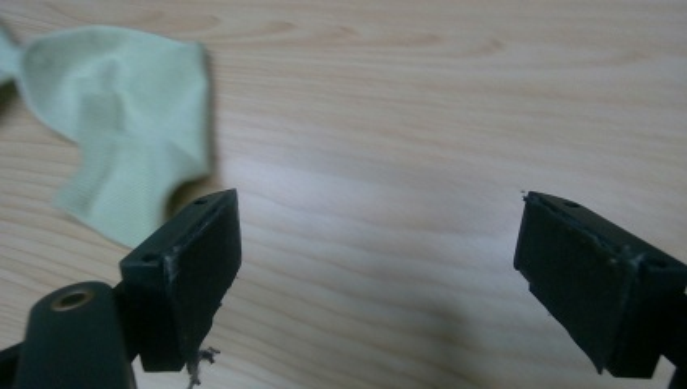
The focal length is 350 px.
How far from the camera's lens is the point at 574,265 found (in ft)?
0.24

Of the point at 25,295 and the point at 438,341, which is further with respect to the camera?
the point at 25,295

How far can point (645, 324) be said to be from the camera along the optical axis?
0.06 metres

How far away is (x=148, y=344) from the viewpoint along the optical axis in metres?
0.07

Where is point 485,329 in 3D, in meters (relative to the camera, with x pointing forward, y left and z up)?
(0.126, -0.051, -0.049)

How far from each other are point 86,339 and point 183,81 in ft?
0.59

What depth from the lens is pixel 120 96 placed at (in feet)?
0.65

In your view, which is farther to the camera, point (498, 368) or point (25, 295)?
point (25, 295)

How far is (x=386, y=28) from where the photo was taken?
203 millimetres

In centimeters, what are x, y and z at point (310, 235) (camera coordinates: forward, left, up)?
(14.9, 1.4, -1.8)

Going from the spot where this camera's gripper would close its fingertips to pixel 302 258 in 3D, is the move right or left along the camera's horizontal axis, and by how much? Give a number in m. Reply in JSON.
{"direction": "left", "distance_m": 0.025}

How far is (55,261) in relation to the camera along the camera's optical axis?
15.5 centimetres

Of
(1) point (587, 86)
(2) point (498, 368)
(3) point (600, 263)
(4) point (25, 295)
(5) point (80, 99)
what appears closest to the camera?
(3) point (600, 263)

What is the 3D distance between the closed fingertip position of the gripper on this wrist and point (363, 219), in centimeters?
3.8

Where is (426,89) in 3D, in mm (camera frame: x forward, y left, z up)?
(179, -43, 53)

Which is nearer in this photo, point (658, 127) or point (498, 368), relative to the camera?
point (498, 368)

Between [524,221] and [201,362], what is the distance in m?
0.12

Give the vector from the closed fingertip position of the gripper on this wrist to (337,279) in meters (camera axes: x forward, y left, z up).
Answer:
(0.027, 0.011, -0.027)

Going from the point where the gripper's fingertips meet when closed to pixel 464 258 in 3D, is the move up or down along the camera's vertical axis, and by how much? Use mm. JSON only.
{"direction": "down", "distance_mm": 19}

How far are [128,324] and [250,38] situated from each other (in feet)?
0.62

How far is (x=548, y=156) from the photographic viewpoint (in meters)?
0.15

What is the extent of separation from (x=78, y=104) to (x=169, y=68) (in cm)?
5.3

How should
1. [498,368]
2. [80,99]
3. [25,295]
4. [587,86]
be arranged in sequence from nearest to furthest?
1. [498,368]
2. [25,295]
3. [587,86]
4. [80,99]

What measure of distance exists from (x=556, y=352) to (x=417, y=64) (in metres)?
0.14

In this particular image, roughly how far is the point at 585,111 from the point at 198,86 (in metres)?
0.20

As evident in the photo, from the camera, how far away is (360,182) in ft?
0.52

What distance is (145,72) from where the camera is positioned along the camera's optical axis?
206 mm
